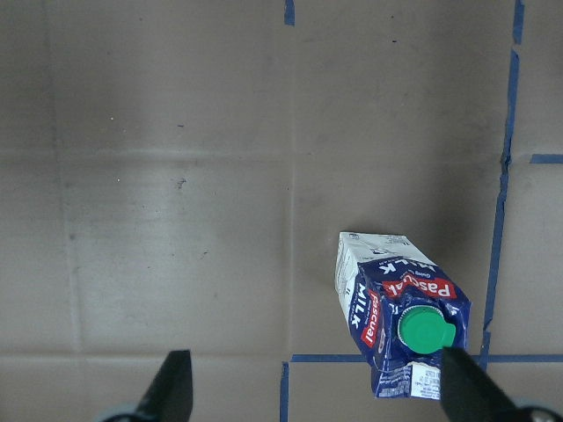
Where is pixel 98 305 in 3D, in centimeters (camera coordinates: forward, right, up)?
(46.9, -21.1, -10.7)

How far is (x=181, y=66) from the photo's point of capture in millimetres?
421

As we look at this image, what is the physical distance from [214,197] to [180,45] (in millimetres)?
160

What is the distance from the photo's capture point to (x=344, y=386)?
0.49m

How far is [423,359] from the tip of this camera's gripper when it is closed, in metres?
0.16

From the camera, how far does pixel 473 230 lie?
0.46 meters

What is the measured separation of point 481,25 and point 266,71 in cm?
22.4

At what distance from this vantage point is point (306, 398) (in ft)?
1.62

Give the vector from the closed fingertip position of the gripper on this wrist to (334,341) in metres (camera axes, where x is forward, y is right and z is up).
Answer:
(0.319, 0.049, -0.094)

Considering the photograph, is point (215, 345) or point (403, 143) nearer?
point (403, 143)

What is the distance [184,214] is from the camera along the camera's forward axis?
1.478 ft

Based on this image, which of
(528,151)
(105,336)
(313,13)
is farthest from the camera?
(105,336)

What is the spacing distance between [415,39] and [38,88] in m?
0.39

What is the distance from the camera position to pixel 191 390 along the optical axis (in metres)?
0.15

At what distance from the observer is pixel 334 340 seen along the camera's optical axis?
0.48 metres

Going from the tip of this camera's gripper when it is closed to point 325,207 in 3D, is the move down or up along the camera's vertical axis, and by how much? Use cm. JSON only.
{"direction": "up", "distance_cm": 6.4}

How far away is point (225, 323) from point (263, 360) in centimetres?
6.5

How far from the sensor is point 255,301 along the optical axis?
0.47 metres

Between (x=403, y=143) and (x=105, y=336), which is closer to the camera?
(x=403, y=143)

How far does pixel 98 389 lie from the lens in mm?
489

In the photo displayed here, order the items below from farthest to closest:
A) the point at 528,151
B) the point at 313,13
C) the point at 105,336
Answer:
the point at 105,336
the point at 528,151
the point at 313,13

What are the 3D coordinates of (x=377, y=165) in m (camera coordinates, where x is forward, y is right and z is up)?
(0.442, 0.103, 0.051)

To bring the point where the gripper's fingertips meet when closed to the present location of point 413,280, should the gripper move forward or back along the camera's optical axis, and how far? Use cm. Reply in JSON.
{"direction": "forward", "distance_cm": 13.8}

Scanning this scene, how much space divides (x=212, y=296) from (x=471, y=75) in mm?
369

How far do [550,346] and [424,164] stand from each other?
0.884 ft

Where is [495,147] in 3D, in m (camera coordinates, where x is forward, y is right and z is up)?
(0.438, 0.229, 0.070)
